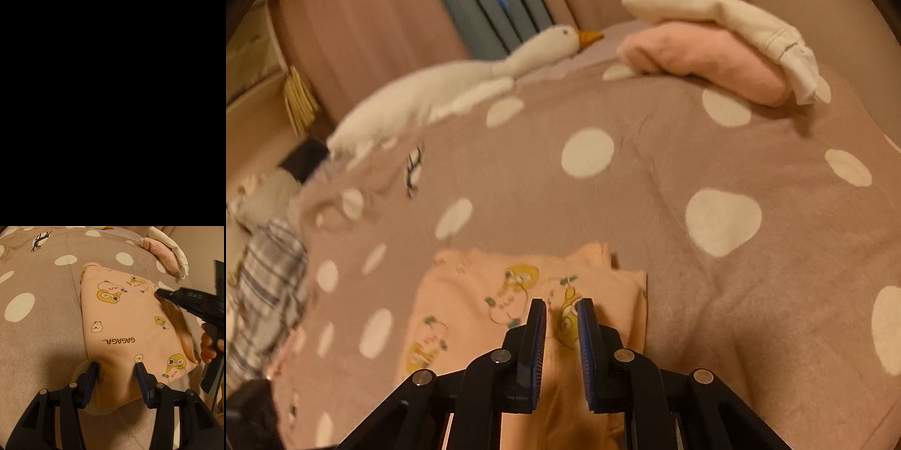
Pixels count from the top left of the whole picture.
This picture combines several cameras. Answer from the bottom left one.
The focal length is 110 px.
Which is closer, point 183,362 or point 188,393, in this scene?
point 188,393

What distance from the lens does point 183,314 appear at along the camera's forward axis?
24.5 cm

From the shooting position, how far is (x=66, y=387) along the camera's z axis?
0.073 metres

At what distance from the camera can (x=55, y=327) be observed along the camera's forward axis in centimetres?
12.4

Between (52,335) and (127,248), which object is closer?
(52,335)

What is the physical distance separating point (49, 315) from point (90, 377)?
4.09 inches

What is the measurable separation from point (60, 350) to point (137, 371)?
90 mm

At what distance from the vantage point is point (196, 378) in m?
0.152

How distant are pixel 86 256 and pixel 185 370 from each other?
37.1 cm

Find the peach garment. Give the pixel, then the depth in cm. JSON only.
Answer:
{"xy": [127, 329], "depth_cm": 12.8}

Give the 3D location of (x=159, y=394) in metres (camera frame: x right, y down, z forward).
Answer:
(0.035, 0.043, 0.066)

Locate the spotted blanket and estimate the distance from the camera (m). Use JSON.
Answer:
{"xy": [32, 333], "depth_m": 0.109}

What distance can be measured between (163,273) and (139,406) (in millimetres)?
476

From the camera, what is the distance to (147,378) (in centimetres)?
8.5

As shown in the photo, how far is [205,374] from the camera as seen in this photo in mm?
110

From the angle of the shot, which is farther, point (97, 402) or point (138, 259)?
point (138, 259)

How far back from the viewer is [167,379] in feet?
0.405

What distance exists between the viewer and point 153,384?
76 millimetres

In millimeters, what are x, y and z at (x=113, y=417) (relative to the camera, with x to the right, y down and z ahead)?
(0, 88, 92)
